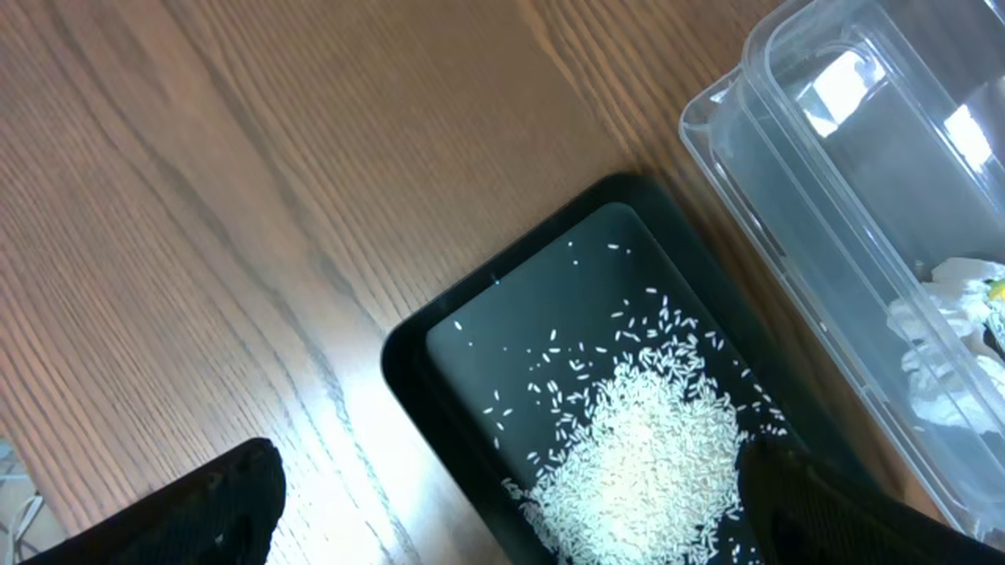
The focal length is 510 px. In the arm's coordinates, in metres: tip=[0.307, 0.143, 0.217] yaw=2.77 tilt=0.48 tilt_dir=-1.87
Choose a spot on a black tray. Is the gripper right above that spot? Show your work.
Black tray: at (462, 352)
Where the gripper would land: (516, 346)
Offset right in the image ≈ -0.035 m
Offset up in the image ≈ -0.004 m
Image right, in the arm's axes = (cos(yaw), sin(yaw)) = (cos(2.77), sin(2.77)) = (-0.932, 0.363)
Image up, in the arm's axes = (-sin(yaw), cos(yaw)) = (-0.363, -0.932)
Move = offset right × image right + offset up × image up = -0.035 × (-0.932, 0.363) + (-0.004) × (-0.363, -0.932) = (0.034, -0.009) m
Goal = tip + move = (0.307, 0.143) + (0.034, -0.009) = (0.341, 0.134) m
Distance to move = √(0.034² + (-0.009)²) = 0.035 m
Lined up (within 0.02 m)? 0.035 ≥ 0.02, so no
